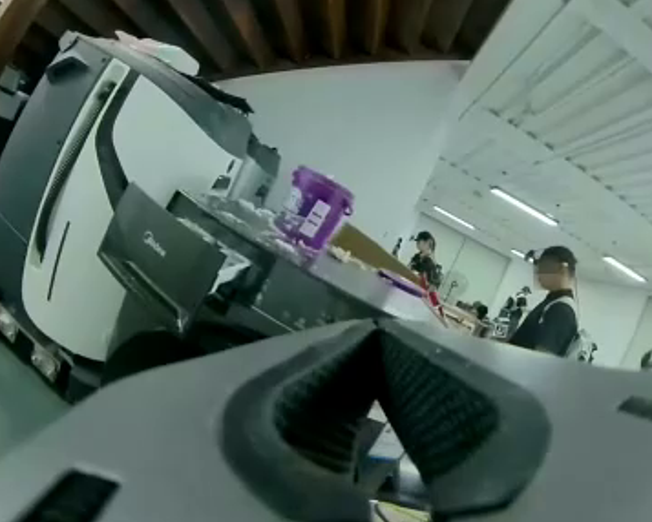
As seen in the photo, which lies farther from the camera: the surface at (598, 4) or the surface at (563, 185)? The surface at (563, 185)
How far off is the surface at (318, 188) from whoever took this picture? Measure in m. 0.60 m
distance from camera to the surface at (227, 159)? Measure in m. 0.82 m
